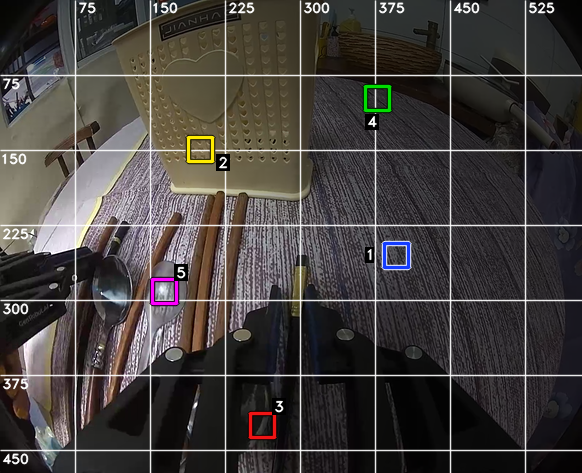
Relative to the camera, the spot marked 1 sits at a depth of 144 millimeters.
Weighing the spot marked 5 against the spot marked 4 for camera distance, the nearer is the spot marked 5.
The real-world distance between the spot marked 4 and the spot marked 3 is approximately 495 millimeters.
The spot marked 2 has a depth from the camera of 152 millimeters.
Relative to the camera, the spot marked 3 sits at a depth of 83 millimeters.
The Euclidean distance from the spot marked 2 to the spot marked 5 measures 106 millimeters.
